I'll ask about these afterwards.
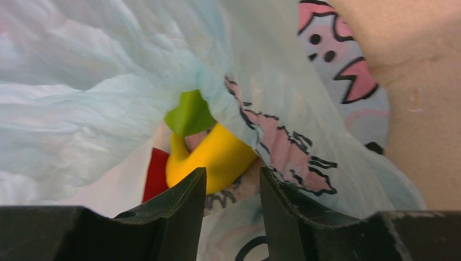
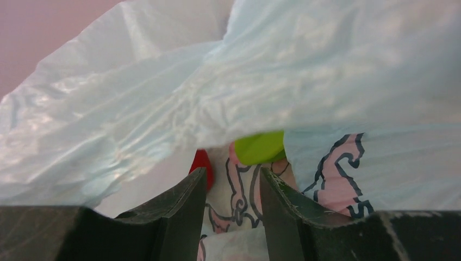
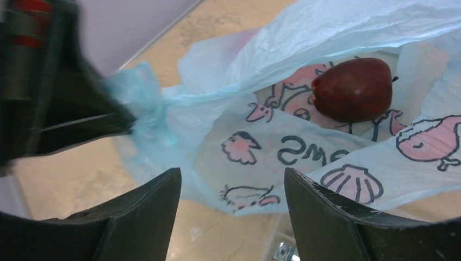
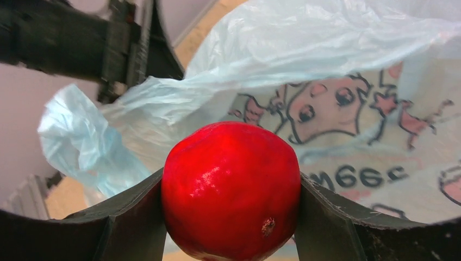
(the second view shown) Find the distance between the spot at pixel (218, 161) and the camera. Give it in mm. The depth is 255 mm.
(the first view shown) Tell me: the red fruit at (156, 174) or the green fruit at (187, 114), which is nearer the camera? Closer: the green fruit
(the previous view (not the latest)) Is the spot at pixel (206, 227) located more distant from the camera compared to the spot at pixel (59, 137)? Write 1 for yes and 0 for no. 1
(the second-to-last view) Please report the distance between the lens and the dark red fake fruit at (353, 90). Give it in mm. Estimated at 259 mm.
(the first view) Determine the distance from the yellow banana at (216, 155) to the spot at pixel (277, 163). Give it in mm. ~44 mm
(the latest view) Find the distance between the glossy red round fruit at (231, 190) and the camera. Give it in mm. That's 88 mm.
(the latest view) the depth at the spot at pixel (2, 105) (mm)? Estimated at 377 mm.
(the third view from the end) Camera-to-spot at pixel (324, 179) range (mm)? The camera is 169 mm from the spot at pixel (324, 179).
